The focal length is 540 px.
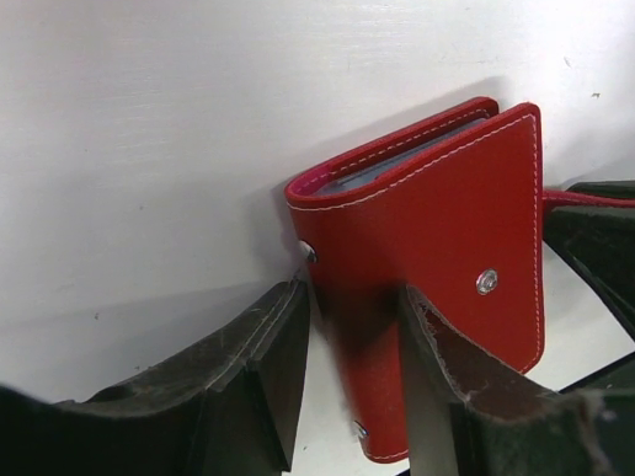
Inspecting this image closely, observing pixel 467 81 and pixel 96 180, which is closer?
pixel 96 180

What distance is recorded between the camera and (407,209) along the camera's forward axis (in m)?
0.138

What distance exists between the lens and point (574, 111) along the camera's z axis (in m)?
0.179

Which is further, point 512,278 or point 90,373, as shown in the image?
point 512,278

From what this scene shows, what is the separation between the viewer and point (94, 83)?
110 millimetres

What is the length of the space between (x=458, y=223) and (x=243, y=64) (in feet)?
0.236

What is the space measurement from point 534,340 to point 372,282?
0.088 m

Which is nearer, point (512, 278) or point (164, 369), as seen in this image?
point (164, 369)

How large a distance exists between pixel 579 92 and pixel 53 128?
0.160 metres

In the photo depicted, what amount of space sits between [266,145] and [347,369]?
70 mm

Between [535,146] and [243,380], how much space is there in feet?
0.374

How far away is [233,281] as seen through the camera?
5.59 inches

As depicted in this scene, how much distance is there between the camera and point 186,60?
11.6 cm

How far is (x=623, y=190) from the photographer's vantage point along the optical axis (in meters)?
0.176

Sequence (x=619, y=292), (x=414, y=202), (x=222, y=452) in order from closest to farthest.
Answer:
(x=222, y=452) → (x=414, y=202) → (x=619, y=292)

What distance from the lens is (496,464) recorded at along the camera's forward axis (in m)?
0.044

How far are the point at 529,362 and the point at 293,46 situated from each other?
0.475ft

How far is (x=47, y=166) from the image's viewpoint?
4.41 inches

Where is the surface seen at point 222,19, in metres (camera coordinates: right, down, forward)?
(-0.020, -0.047, 0.116)

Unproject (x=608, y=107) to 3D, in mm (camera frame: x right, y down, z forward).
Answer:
(108, -48, 187)

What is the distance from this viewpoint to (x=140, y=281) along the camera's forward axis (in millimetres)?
131

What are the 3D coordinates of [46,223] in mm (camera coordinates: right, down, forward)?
(-56, -3, 116)

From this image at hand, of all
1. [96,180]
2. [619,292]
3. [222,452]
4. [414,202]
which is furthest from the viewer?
[619,292]
